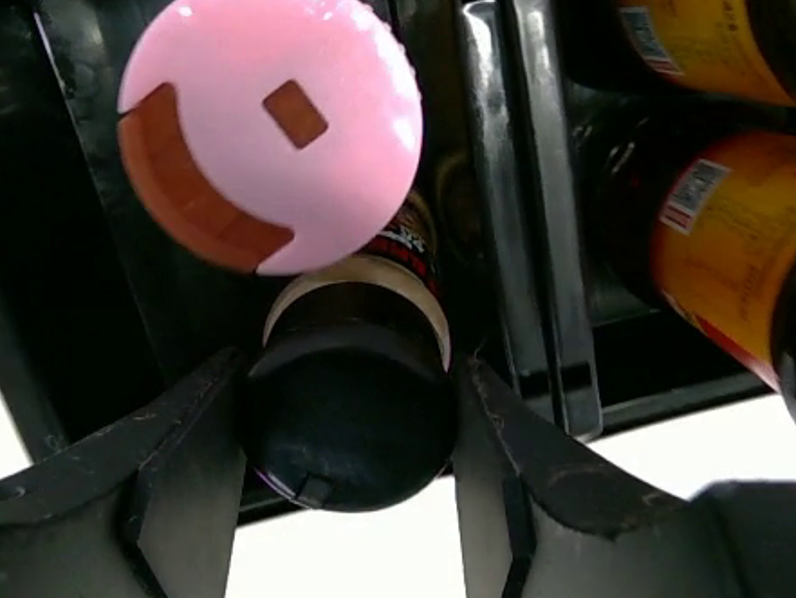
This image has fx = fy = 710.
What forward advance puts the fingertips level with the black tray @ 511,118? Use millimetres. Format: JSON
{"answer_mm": 36}

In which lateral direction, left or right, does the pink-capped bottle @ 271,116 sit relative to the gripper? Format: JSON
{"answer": "left"}

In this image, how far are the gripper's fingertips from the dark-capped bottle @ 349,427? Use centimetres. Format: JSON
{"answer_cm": 2.8}

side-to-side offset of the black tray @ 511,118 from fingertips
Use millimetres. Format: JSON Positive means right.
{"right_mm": 33}

